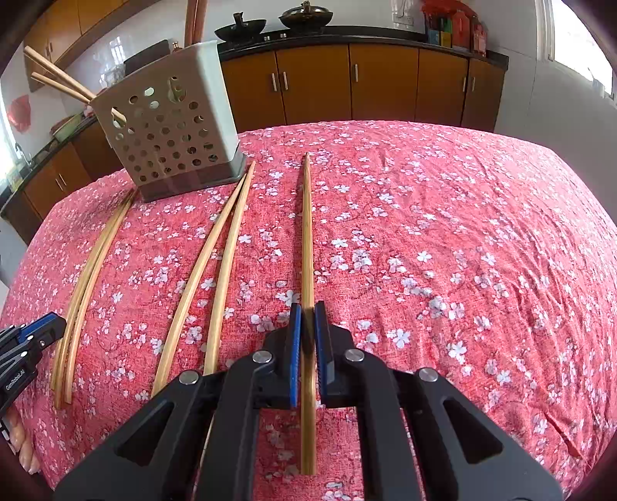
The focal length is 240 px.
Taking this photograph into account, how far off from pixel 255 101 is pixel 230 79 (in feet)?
0.625

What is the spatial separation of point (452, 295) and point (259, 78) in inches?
50.09

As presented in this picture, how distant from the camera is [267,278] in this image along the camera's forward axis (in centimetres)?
14.5

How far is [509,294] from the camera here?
4.54 inches

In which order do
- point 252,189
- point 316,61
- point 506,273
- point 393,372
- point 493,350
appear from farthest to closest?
point 316,61 > point 252,189 > point 506,273 > point 493,350 > point 393,372

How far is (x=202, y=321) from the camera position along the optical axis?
130mm

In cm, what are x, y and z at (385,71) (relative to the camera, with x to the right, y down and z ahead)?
(41.5, -96.4, 96.0)

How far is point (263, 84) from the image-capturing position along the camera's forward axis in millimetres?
991

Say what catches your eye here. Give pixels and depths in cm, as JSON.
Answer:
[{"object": "perforated grey utensil holder", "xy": [173, 127], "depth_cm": 16.5}]

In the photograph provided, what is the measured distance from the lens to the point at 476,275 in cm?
13.0

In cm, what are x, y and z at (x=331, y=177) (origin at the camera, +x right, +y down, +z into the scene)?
(2.1, -6.6, 20.9)

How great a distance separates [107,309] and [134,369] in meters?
0.065

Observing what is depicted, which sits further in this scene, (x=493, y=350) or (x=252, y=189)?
(x=252, y=189)

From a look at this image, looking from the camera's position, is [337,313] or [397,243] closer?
[337,313]

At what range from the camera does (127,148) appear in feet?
0.555

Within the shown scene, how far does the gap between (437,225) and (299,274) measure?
110 millimetres

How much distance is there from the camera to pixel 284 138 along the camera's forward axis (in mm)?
271

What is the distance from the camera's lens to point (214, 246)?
168mm
